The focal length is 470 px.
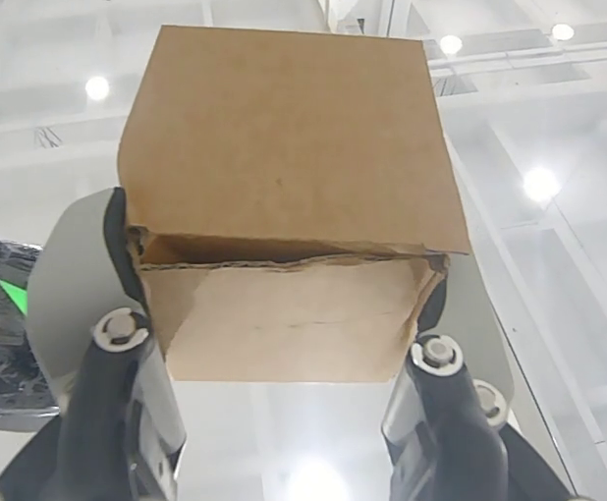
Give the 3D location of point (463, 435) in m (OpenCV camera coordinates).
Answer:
(0.026, 0.031, 0.079)

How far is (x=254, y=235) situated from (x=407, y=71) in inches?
2.67

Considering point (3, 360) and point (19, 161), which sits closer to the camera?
point (3, 360)

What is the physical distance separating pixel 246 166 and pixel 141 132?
27 mm

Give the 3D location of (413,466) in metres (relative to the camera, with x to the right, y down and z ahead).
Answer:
(0.020, 0.039, 0.086)

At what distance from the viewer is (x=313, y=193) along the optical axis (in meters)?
0.105

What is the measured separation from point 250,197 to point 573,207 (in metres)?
7.735

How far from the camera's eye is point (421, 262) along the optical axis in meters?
0.103

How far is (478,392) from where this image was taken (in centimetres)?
8.9

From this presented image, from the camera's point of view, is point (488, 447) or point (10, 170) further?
point (10, 170)

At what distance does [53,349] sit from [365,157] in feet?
0.256

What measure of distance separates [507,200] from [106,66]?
21.244 ft

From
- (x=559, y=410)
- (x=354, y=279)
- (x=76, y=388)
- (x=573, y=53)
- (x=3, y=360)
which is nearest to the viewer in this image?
(x=76, y=388)

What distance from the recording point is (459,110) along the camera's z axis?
24.213ft

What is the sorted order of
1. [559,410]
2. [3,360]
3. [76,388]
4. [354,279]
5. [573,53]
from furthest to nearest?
[573,53] → [559,410] → [3,360] → [354,279] → [76,388]

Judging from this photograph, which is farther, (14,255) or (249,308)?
(14,255)

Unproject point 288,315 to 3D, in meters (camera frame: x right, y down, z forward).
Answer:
(-0.004, 0.016, 0.118)

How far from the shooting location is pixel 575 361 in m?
6.402

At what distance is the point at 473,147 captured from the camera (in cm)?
747.5

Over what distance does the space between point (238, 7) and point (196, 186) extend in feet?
28.536

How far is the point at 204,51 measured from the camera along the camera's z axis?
0.126 m

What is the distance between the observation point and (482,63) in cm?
755.0

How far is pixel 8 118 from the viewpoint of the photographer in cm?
645.2
